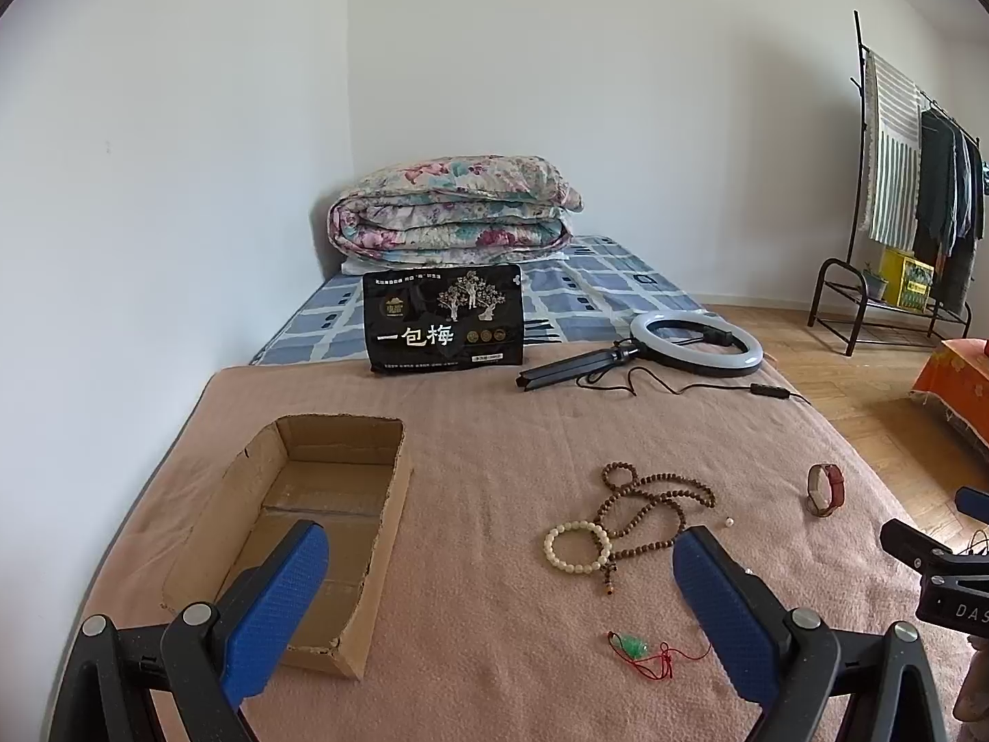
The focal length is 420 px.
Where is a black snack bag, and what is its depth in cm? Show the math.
Pixel: (428, 319)
Edges: (364, 322), (522, 315)
Apparent size = sqrt((522 - 364)^2 + (322 - 315)^2) = 158 px
Real size: about 23.3 cm
Depth = focal length * real size / apparent size = 420 * 23.3 / 158 = 61.9 cm
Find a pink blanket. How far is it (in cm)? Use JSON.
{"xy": [493, 686], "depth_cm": 25.3}
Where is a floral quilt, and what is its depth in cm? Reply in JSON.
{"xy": [485, 208], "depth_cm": 111.7}
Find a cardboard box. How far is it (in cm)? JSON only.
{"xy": [341, 470], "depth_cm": 44.1}
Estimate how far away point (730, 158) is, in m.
1.426
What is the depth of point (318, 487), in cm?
41.8
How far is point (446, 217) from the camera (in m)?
1.122
